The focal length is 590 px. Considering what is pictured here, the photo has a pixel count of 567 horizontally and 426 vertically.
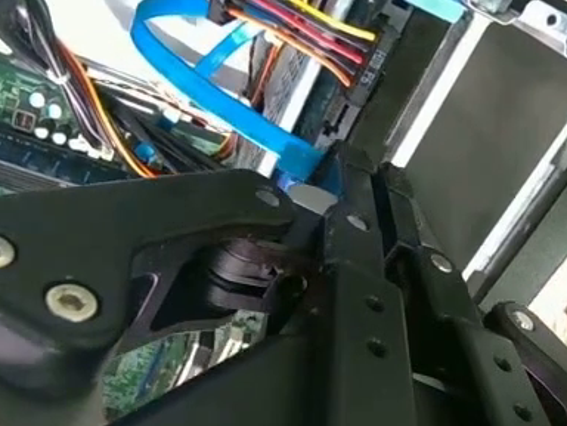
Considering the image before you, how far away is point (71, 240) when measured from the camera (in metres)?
0.079

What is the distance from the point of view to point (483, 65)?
11.16 inches

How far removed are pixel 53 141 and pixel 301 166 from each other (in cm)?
21.4

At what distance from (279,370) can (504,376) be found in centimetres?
3.4

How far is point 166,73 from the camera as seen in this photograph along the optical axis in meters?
0.163

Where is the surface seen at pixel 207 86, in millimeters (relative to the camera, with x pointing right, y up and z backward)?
(-20, 34, -159)

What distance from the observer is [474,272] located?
0.669ft

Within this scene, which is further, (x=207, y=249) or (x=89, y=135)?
(x=89, y=135)

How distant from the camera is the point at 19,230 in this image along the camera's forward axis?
0.077m

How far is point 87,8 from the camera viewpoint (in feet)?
1.036

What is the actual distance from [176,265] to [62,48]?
0.197 m

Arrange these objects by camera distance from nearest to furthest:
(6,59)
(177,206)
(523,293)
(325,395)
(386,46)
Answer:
1. (325,395)
2. (177,206)
3. (386,46)
4. (523,293)
5. (6,59)

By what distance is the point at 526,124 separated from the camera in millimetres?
223

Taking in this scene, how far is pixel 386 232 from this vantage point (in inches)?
5.33

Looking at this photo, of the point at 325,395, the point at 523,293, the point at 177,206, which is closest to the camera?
the point at 325,395

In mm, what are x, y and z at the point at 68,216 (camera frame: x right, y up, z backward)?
(-30, -1, -83)

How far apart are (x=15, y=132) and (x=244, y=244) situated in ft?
0.857

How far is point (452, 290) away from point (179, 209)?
2.20 inches

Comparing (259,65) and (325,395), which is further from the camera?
(259,65)

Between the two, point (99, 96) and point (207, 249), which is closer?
point (207, 249)

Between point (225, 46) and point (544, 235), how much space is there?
0.507 ft

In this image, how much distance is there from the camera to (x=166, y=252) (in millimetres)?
91

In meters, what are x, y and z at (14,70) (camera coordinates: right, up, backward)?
(-0.141, 0.075, -0.316)
